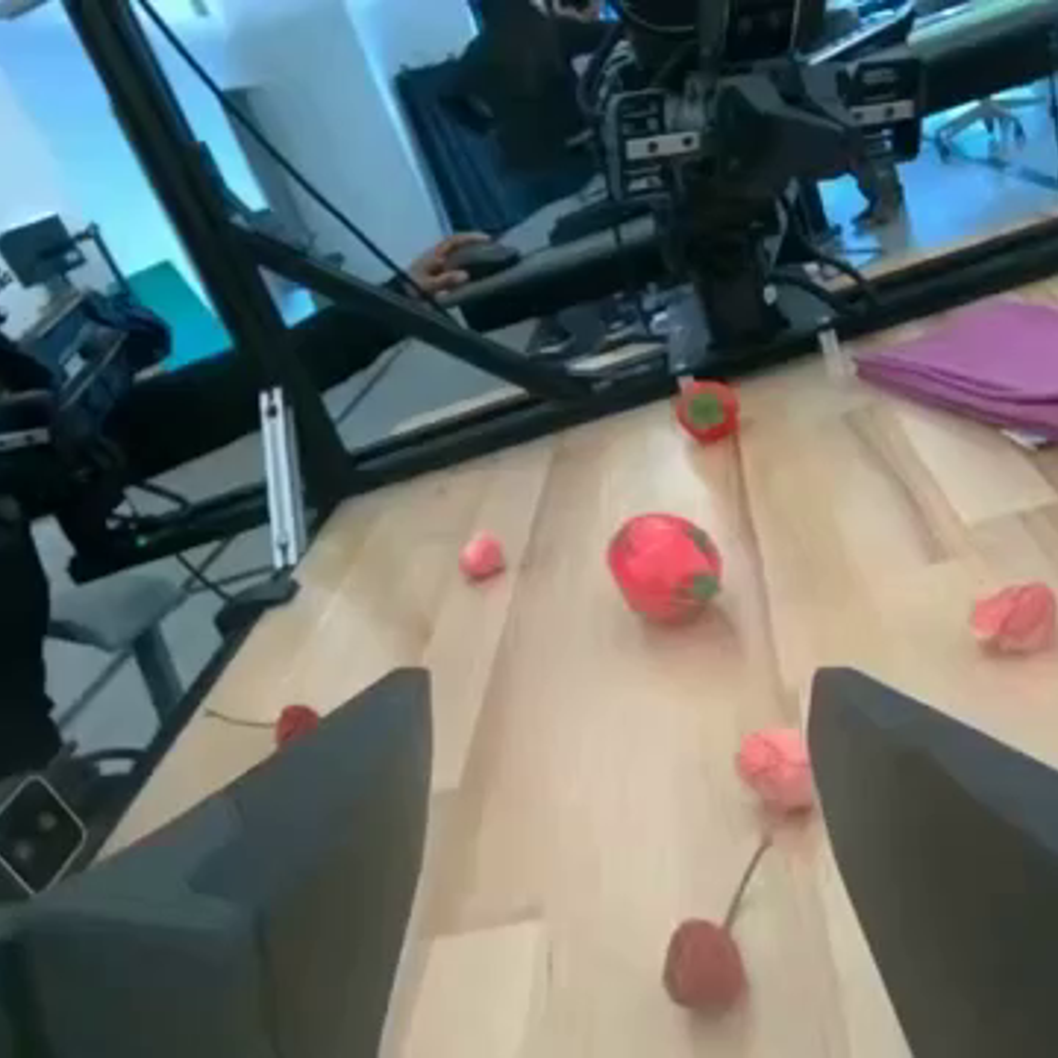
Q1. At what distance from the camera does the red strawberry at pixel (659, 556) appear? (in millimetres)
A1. 430 mm

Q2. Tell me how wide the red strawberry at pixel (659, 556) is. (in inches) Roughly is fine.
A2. 2 in

